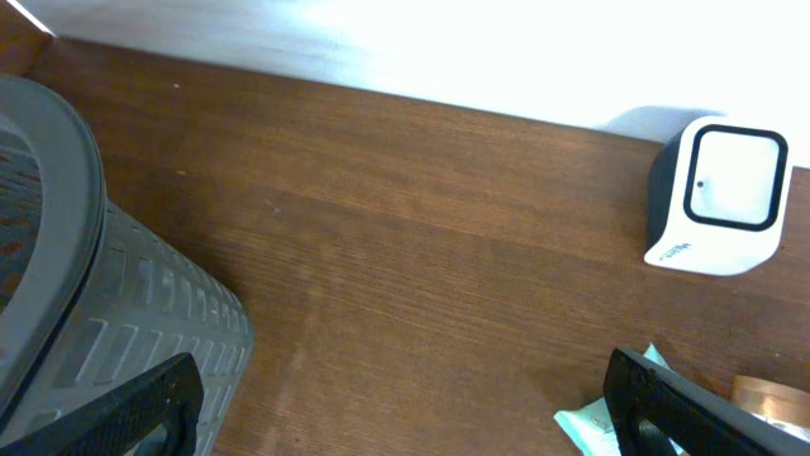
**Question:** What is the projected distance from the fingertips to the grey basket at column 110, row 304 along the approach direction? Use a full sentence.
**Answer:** The along-axis distance from the fingertips to the grey basket at column 110, row 304 works out to 7.6 centimetres.

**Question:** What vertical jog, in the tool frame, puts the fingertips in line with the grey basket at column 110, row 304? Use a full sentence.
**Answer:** The up/down offset of the grey basket at column 110, row 304 from the tool axis, in gripper coordinates, is 3.7 centimetres down.

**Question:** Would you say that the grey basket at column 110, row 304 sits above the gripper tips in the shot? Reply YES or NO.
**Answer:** YES.

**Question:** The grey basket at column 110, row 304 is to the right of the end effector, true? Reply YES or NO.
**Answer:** NO

